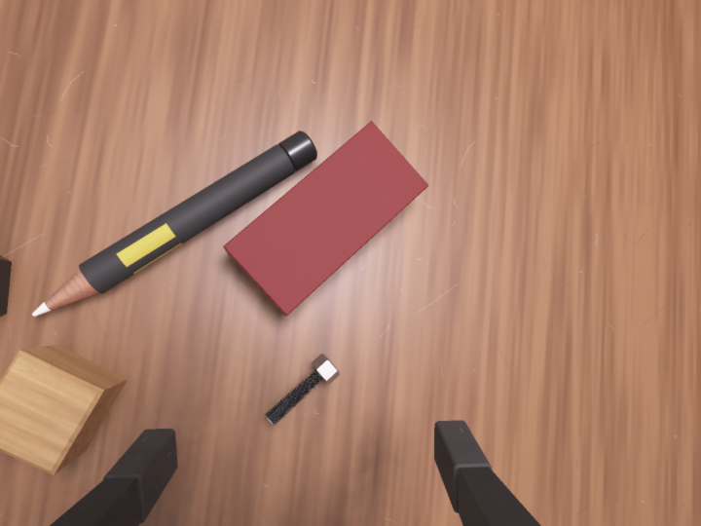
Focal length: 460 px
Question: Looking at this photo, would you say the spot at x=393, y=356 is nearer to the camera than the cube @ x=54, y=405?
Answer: No.

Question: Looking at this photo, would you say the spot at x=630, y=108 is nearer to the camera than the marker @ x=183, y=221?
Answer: No.

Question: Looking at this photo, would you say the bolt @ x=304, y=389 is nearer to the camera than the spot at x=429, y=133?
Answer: Yes.

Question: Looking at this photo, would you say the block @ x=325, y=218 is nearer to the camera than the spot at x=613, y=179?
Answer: Yes.

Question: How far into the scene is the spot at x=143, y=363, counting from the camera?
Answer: 169 millimetres.

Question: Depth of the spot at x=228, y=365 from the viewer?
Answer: 174 millimetres.

